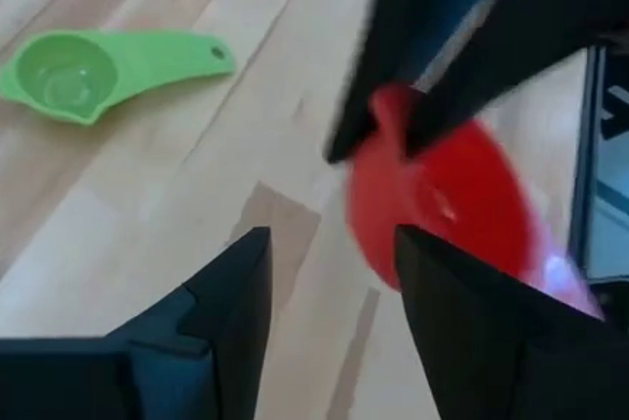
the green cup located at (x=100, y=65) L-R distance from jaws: left 12.2 cm
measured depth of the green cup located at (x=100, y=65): 27.0 cm
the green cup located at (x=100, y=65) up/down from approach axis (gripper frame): up 1.7 cm
